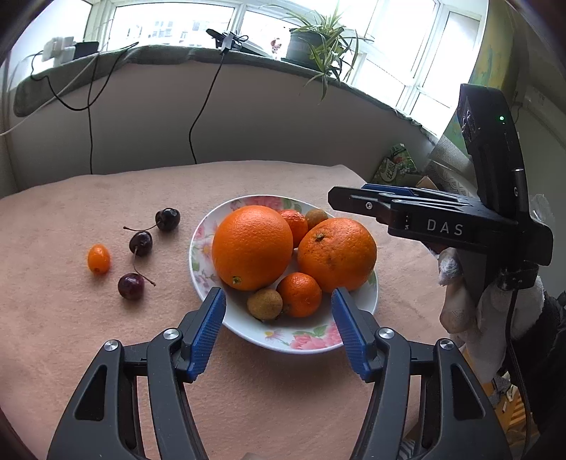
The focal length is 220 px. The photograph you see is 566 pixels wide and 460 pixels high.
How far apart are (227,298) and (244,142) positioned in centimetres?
40.8

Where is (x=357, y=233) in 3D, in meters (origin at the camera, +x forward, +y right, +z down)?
(0.177, 0.066, -0.001)

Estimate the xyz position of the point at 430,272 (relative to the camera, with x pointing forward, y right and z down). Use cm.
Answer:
(28.3, 24.3, 6.0)

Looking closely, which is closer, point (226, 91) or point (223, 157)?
point (226, 91)

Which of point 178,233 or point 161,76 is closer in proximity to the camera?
point 178,233

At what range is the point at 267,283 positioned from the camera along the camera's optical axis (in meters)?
0.16

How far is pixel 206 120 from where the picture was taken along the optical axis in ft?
1.28

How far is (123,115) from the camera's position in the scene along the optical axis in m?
0.29

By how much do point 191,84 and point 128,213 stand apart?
0.944ft

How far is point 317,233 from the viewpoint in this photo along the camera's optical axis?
191 mm

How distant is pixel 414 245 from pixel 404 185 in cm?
51.9

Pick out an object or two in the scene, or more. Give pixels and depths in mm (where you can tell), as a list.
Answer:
- white plate [311,345]: 138 mm
- salmon-pink cloth [71,336]

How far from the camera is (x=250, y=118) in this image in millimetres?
435

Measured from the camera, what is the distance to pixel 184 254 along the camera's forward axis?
0.657 ft

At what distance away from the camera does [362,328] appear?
7.8 cm

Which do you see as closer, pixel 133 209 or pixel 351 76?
pixel 133 209

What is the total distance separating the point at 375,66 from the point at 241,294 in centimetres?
182.9

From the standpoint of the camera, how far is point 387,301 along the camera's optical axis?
0.725 ft
